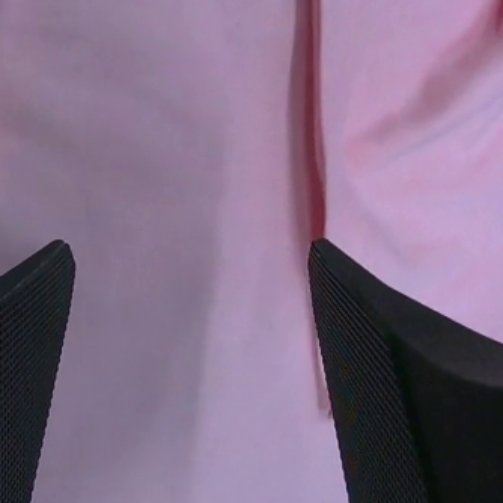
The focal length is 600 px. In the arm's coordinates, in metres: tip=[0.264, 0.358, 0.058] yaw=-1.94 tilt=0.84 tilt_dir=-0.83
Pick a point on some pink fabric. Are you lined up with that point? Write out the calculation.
Pink fabric: pixel (17, 29)
Spot straight below the gripper: (142, 225)
Error right in the image ≈ -0.034 m
Error up in the image ≈ 0.057 m
Image right, in the arm's axes = (cos(yaw), sin(yaw)) = (cos(-1.94), sin(-1.94)) = (-0.361, -0.933)
Image up, in the arm's axes = (-sin(yaw), cos(yaw)) = (0.933, -0.361)
Move = error right × image right + error up × image up = -0.034 × (-0.361, -0.933) + 0.057 × (0.933, -0.361) = (0.065, 0.011) m
New position = tip + move = (0.264, 0.358) + (0.065, 0.011) = (0.329, 0.369) m
Length of the move = √(0.065² + 0.011²) = 0.066 m
Lined up (within 0.02 m)? 0.066 ≥ 0.02, so no
